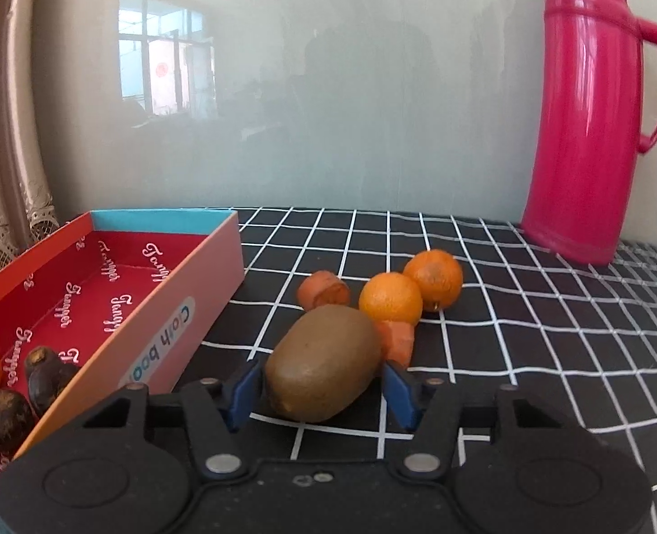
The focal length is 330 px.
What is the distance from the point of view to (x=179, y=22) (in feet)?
1.07

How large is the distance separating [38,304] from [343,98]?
38.6 centimetres

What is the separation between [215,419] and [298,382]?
0.05 m

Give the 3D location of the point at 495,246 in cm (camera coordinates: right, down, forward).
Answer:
(17.3, -2.3, 31.8)

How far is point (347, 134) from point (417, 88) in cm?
10.5

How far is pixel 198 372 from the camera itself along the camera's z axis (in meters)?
0.17

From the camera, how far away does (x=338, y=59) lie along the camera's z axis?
34.7 centimetres

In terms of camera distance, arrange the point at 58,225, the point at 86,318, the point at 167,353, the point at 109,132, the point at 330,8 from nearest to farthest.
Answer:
the point at 167,353 → the point at 86,318 → the point at 330,8 → the point at 109,132 → the point at 58,225

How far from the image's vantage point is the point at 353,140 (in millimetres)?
392

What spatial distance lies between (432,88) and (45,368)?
44.3 cm

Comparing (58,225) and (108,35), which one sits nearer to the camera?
(108,35)

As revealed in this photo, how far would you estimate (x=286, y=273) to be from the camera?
0.891ft

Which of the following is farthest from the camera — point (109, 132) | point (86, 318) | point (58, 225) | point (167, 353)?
point (58, 225)

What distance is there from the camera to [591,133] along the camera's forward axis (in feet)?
0.80

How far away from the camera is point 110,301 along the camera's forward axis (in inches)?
8.94

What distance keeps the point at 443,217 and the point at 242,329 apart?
0.28 m

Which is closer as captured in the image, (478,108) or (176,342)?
(176,342)

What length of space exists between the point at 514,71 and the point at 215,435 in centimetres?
45.3

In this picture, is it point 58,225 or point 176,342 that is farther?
point 58,225

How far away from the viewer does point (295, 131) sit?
1.301 feet

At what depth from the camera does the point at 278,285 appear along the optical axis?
0.26 m

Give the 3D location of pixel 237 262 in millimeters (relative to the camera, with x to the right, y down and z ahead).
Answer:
(-68, -4, 246)

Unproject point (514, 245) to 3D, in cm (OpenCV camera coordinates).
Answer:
(19.8, -2.5, 31.9)
